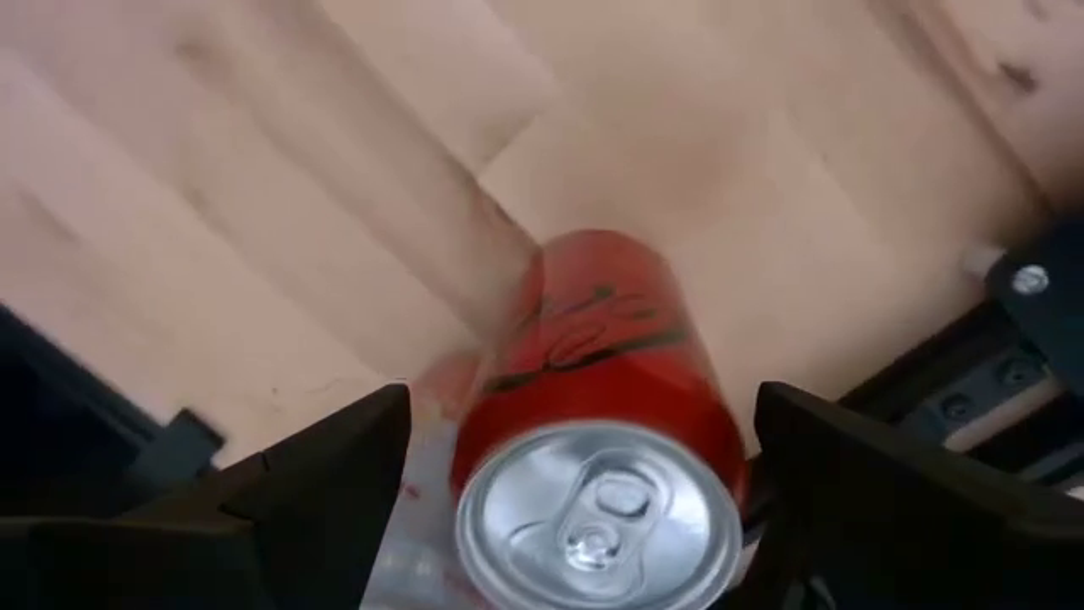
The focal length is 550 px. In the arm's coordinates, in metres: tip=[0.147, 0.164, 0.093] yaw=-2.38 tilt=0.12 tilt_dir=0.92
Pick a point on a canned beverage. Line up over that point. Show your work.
Canned beverage: at (600, 460)
Spot straight below the gripper: (592, 402)
Error right in the picture ≈ 0.003 m
Error up in the picture ≈ 0.001 m
Picture right, in the arm's axes = (cos(yaw), sin(yaw)) = (cos(-2.38), sin(-2.38)) = (-0.724, -0.690)
Picture up, in the arm's axes = (-sin(yaw), cos(yaw)) = (0.690, -0.724)
Move = error right * picture right + error up * picture up = 0.003 * (-0.724, -0.690) + 0.001 * (0.690, -0.724) = (-0.001, -0.003) m
New position = tip + move = (0.147, 0.164) + (-0.001, -0.003) = (0.146, 0.161) m
Distance to move = sqrt((-0.001)^2 + (-0.003)^2) = 0.003 m
Already lined up (within 0.02 m)? 0.003 < 0.02, so yes
